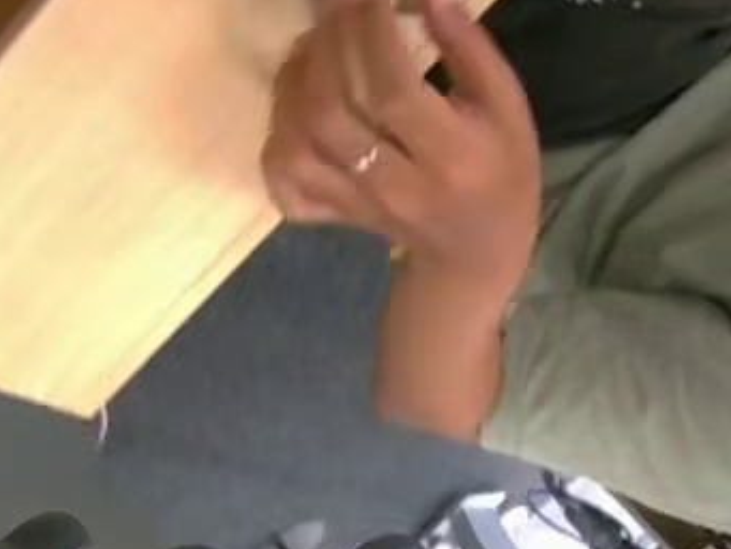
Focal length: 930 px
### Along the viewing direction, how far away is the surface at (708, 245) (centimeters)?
The camera is 70.6 cm from the surface at (708, 245).

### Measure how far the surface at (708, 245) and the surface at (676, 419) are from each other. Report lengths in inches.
About 5.9 in, straight-line.

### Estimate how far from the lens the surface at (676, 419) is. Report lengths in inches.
24.3 in.

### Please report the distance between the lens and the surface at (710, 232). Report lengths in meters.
I'd estimate 0.711 m.

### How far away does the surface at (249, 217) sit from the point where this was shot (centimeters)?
It's about 51.8 cm away.

